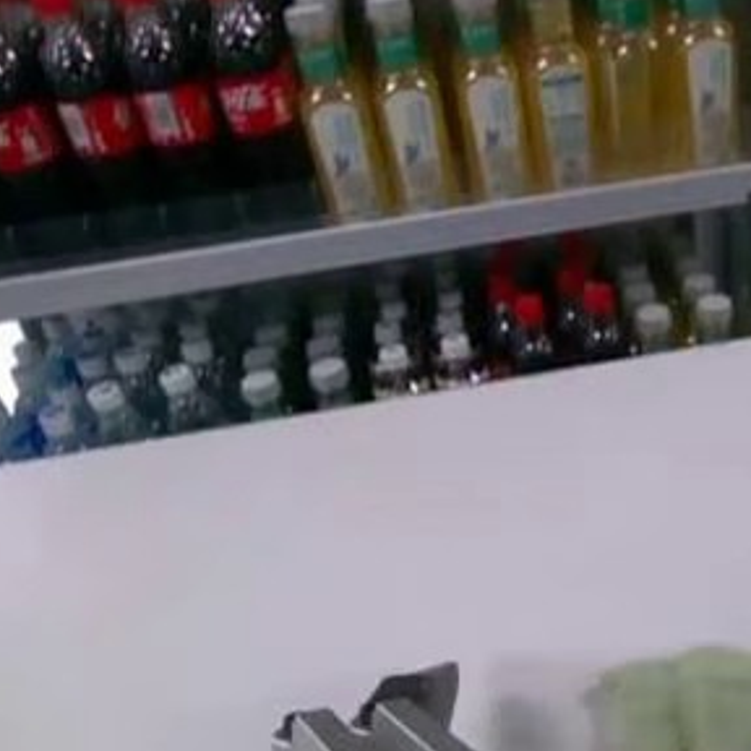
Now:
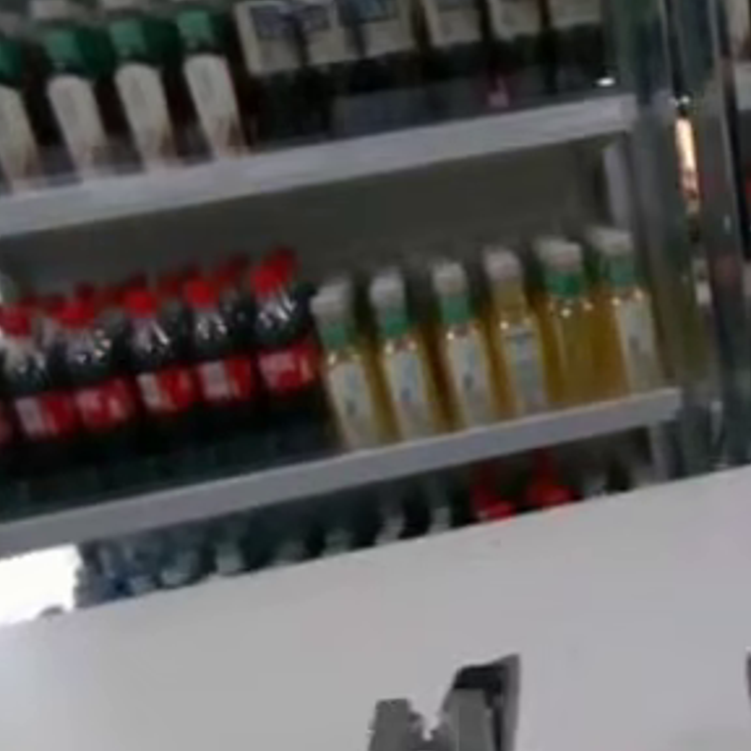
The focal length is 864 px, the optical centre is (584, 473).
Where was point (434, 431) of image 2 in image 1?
[445, 201]
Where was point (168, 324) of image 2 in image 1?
[93, 33]
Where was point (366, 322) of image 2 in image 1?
[360, 47]
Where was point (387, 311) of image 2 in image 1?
[388, 34]
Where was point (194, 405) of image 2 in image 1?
[135, 149]
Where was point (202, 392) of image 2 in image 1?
[144, 131]
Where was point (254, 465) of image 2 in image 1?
[218, 234]
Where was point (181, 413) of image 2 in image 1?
[118, 158]
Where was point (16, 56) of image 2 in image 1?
out of view
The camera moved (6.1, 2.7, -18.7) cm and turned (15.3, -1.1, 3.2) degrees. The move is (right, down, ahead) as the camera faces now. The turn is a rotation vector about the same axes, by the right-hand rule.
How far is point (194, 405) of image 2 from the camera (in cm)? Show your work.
In image 1: (135, 149)
Lens distortion: small
Without the rotation = (135, 149) rotated by (-15.3, 1.1, -3.2) degrees = (170, 418)
Parallax in x = 170 - 194 = -24 px
Pixels from centre = 170 - 584 = -414 px
Depth = (focal length × move right - pixels from centre × move ahead) / parallax = (864 × 6.1 - (-414) × (-18.7)) / (-24) = (5270.4 - 7741.8) / (-24) = -2471.4 / (-24) = 103.0 cm
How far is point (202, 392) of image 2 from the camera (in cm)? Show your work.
In image 1: (144, 131)
Lens distortion: small
Without the rotation = (144, 131) rotated by (-15.3, 1.1, -3.2) degrees = (180, 402)
Parallax in x = 180 - 202 = -22 px
Pixels from centre = 180 - 584 = -404 px
Depth = (focal length × move right - pixels from centre × move ahead) / parallax = (864 × 6.1 - (-404) × (-18.7)) / (-22) = (5270.4 - 7554.8) / (-22) = -2284.4 / (-22) = 103.8 cm
